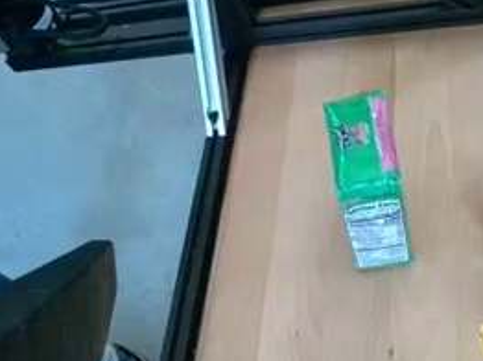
Question: Would a 0.71 inches slot accommodate the green box widthwise? Return a boolean.
Answer: false

Question: Tell me how far into the scene the green box sits, measured from the camera. In inches, please. Digits only.
Answer: 13.7

